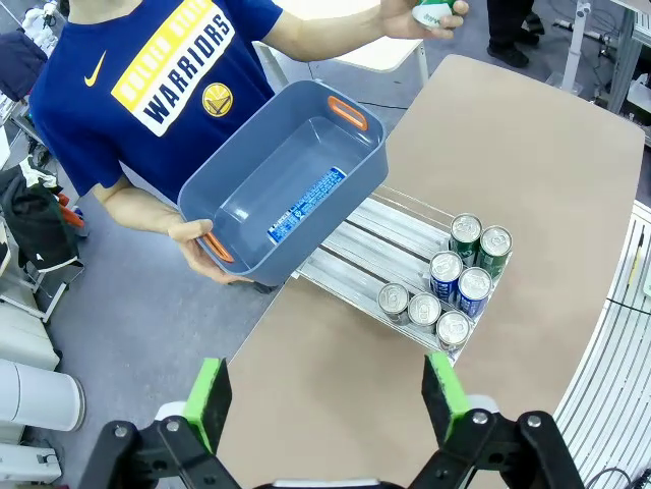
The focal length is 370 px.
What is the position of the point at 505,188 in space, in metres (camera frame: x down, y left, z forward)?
(-0.121, -0.375, 0.707)

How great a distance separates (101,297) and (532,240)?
2439 mm

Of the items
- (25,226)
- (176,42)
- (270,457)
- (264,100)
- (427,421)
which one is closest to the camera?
(176,42)

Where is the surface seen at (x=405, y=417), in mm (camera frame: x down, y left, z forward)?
(306, -140, 602)

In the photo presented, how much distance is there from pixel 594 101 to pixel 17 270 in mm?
4308

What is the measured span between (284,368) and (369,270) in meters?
0.260

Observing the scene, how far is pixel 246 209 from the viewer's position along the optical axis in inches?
24.01

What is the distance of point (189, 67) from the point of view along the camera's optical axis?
22.16 inches

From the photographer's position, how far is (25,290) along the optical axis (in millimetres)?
2200

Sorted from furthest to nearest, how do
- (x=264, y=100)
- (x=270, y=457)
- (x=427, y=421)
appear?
(x=264, y=100)
(x=270, y=457)
(x=427, y=421)

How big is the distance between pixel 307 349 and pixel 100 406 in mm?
1892

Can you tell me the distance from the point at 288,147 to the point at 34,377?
2.016m

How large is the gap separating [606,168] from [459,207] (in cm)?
38.0

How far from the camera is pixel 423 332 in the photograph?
632 mm

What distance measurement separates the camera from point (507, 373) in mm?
576

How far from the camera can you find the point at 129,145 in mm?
585

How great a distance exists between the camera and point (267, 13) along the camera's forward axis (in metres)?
0.624

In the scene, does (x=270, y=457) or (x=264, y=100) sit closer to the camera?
(x=270, y=457)

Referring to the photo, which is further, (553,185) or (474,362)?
(553,185)

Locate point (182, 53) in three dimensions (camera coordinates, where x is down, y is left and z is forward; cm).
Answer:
(-33.4, 25.1, 54.2)

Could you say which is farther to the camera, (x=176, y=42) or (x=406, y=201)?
(x=406, y=201)

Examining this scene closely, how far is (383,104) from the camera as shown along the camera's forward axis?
6.891ft

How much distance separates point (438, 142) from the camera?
796 mm
